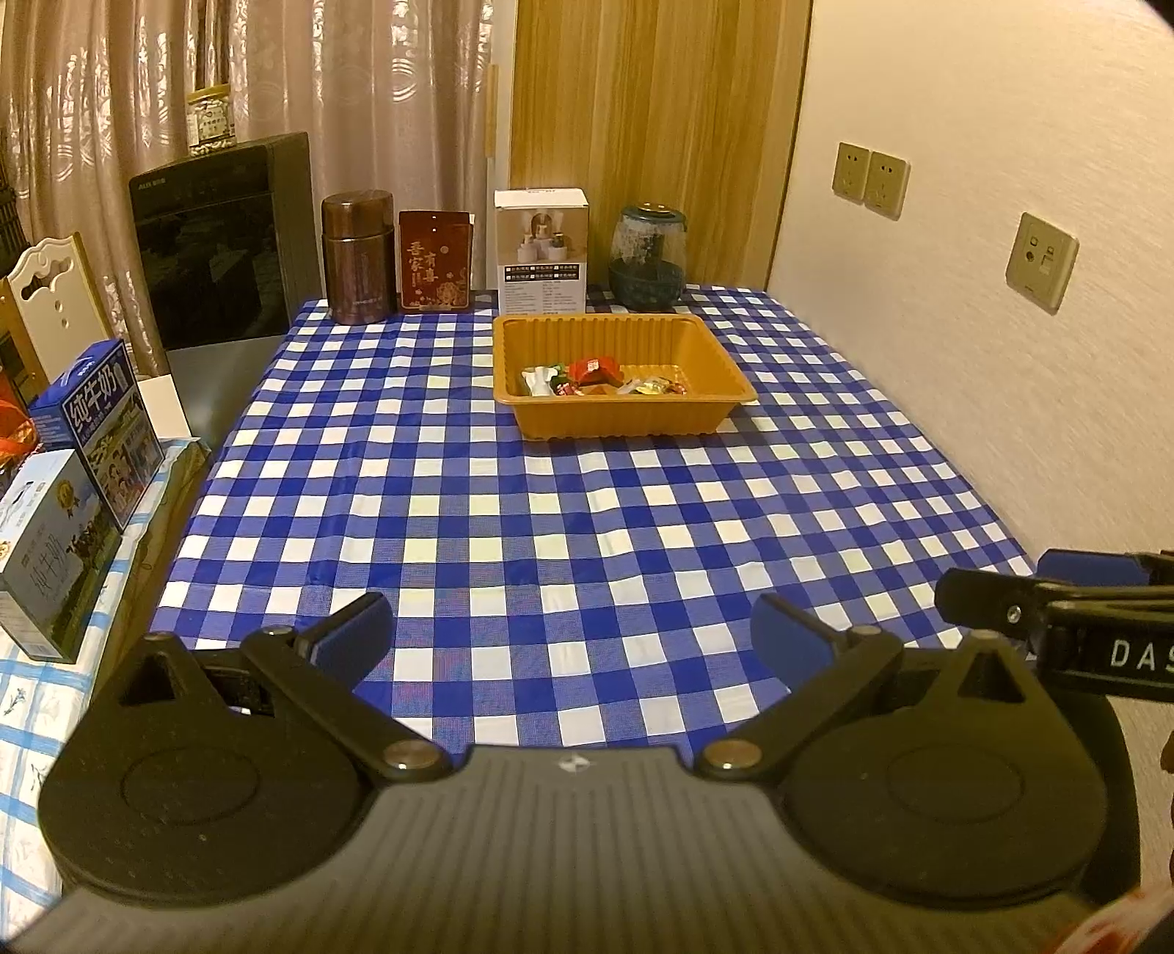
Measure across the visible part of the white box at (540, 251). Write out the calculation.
Physical size ≈ 12.9 cm
Edge pixels: (497, 252), (586, 250)
Size in pixels = √((586 − 497)² + (252 − 250)²) = 89 px
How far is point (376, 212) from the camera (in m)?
0.701
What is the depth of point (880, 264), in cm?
67.9
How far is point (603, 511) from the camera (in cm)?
49.7
